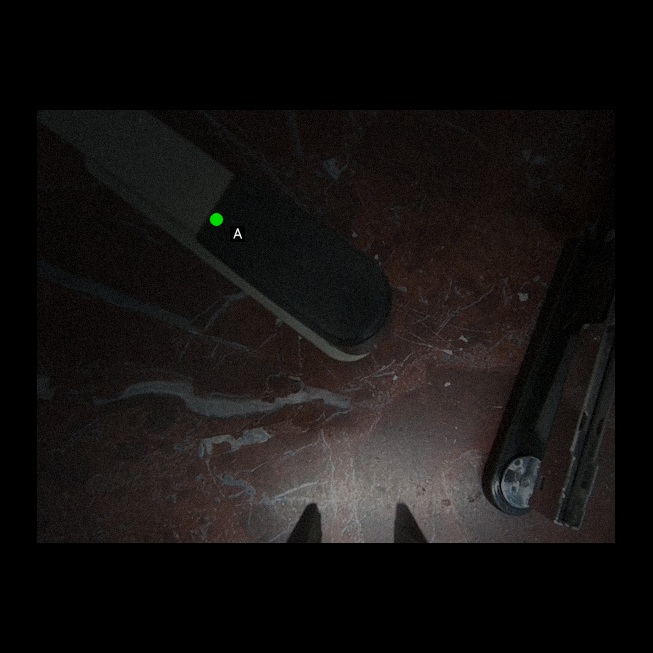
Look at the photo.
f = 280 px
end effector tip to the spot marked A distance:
102 millimetres
